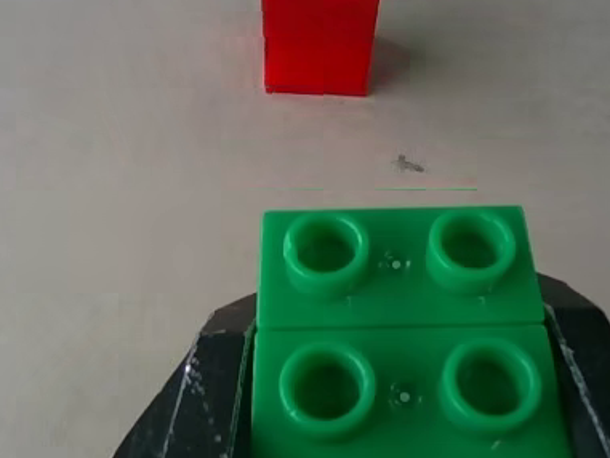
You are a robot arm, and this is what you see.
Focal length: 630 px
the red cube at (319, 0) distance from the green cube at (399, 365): 11.0 centimeters
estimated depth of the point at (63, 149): 15.2 centimeters
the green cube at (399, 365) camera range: 6.1 centimeters
